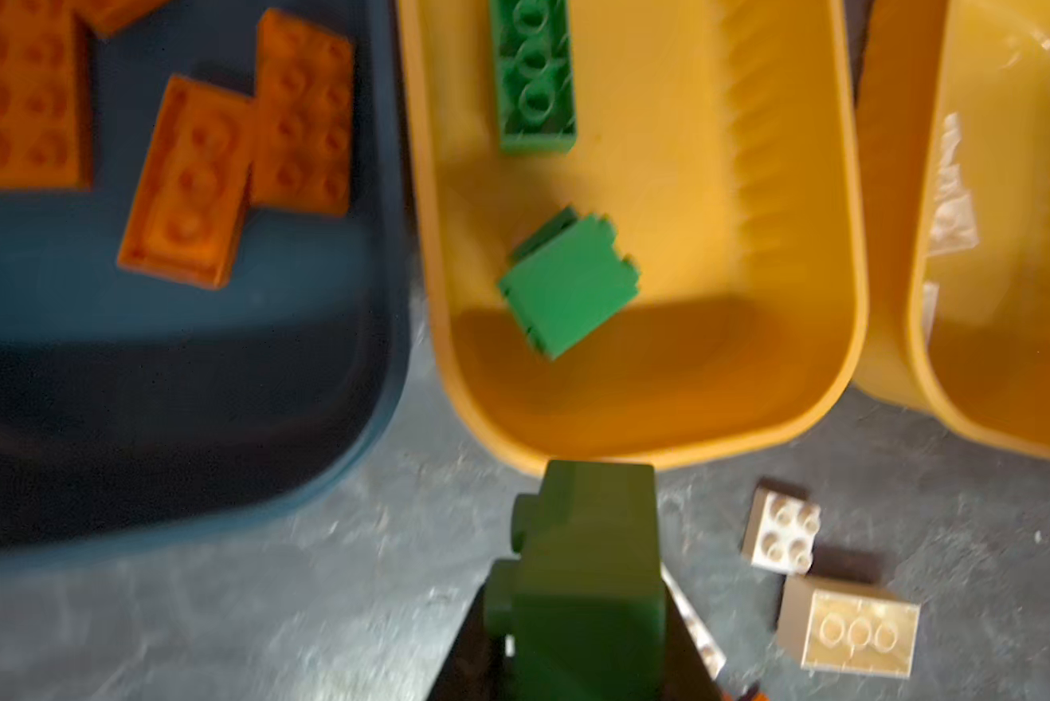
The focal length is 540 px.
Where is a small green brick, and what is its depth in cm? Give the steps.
Location: (568, 285)
Edges: (516, 318), (613, 243)
Size in the image = sqrt((613 - 516)**2 + (318 - 243)**2) = 123 px
Physical size ~ 4.1 cm
Distance from the camera = focal length * physical size / size in the image = 540 * 4.1 / 123 = 18.0 cm
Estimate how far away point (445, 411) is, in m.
0.228
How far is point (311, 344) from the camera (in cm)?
21.1
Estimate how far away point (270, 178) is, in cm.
18.8
